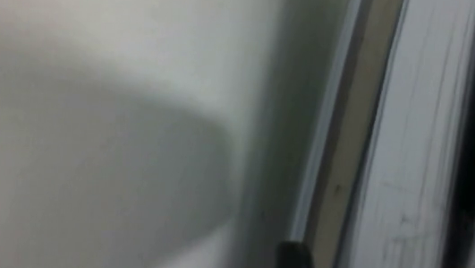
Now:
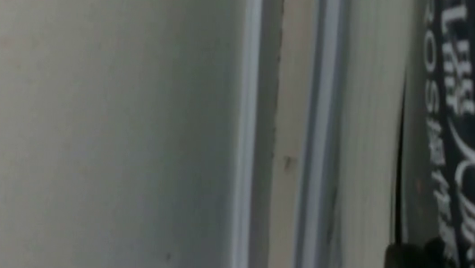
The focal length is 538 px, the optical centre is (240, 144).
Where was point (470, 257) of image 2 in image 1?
moved
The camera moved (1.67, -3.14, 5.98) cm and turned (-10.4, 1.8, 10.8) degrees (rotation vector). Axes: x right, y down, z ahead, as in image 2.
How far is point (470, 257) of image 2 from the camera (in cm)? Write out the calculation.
Same point in image 1: it moved, so can't triangulate
Estimated depth ≈ 9.1 cm
